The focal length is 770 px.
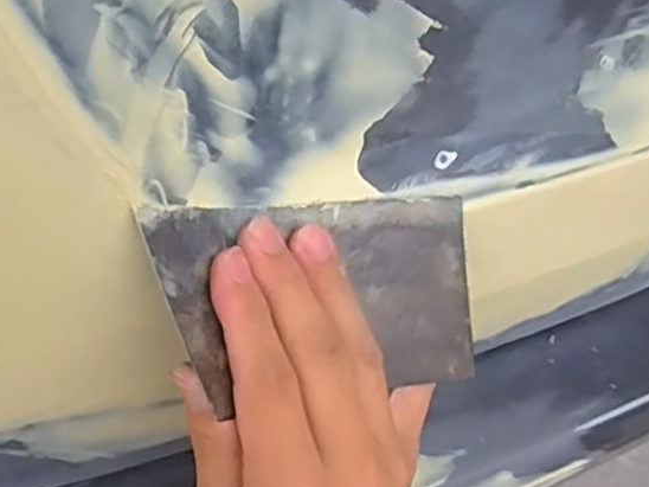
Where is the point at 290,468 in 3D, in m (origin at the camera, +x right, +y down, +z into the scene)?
(-0.011, 0.073, 0.248)

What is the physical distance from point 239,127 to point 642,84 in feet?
0.637

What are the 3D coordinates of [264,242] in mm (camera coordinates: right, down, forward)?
(-21, 0, 275)

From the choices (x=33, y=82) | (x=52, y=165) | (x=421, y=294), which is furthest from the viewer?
(x=421, y=294)

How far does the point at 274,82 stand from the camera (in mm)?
271

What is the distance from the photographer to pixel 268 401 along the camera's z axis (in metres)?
0.254

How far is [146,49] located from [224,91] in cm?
3.4

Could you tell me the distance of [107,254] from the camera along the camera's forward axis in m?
0.265

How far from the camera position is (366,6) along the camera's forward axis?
0.272m

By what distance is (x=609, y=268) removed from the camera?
1.351ft

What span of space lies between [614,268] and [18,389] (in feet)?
0.985

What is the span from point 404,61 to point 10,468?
0.792 feet

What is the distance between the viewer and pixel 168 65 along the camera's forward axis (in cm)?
24.5

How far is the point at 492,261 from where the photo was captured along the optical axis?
0.352m

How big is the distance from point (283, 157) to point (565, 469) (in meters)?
0.272

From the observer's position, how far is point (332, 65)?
27.8 cm

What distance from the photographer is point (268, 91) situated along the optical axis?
27.1cm

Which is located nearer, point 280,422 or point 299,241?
point 280,422

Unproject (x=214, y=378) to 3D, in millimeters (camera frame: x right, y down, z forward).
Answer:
(-37, 46, 261)

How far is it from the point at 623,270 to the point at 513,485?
0.436 ft

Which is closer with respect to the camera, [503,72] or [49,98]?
[49,98]

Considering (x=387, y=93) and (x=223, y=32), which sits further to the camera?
(x=387, y=93)

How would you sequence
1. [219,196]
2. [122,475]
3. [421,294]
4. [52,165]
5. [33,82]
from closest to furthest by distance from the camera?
[33,82]
[52,165]
[219,196]
[421,294]
[122,475]
